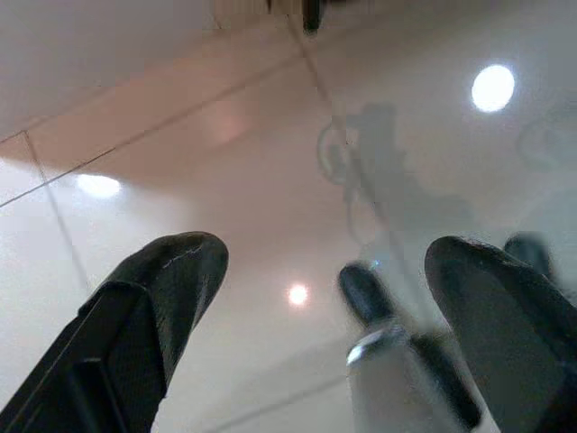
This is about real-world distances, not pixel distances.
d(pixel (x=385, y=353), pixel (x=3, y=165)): 823 millimeters
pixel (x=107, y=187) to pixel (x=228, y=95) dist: 297 millimeters
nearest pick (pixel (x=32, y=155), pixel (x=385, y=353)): pixel (x=385, y=353)
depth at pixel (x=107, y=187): 717 millimeters
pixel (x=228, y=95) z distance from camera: 700 millimeters
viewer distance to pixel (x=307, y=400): 687 millimeters
